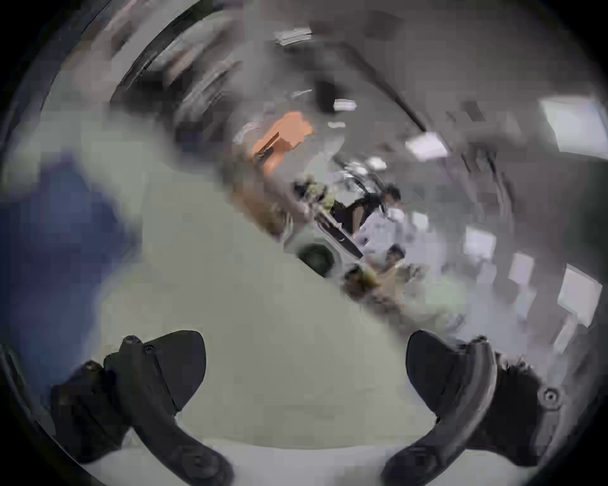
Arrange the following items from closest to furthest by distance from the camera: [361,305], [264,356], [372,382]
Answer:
[264,356], [372,382], [361,305]

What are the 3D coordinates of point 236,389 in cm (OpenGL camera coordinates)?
(-13.1, -28.1, -25.6)

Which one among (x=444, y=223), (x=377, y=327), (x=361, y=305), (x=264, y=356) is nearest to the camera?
(x=264, y=356)

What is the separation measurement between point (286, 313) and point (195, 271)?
326mm

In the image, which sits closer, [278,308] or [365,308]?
[278,308]

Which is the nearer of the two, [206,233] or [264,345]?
[264,345]

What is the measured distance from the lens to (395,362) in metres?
0.647

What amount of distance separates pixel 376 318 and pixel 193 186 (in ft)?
4.478

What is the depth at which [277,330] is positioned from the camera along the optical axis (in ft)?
1.583

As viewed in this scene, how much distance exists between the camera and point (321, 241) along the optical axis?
1.539 m

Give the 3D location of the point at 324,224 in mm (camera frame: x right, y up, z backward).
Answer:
(165, 156, -1491)

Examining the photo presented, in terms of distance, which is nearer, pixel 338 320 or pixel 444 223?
pixel 338 320

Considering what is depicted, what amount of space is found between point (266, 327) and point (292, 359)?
0.375 feet

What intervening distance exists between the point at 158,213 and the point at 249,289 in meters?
0.430

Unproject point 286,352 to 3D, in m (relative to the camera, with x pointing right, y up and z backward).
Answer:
(-0.047, -0.291, -0.424)

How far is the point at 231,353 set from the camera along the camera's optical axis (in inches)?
12.79

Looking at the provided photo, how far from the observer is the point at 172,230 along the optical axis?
0.504 meters

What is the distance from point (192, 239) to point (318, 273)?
1268mm

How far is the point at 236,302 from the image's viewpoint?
473mm

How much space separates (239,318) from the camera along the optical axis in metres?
0.435

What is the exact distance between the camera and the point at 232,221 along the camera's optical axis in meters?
0.930

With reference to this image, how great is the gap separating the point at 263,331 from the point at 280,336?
54 mm

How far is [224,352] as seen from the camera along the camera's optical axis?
1.038ft
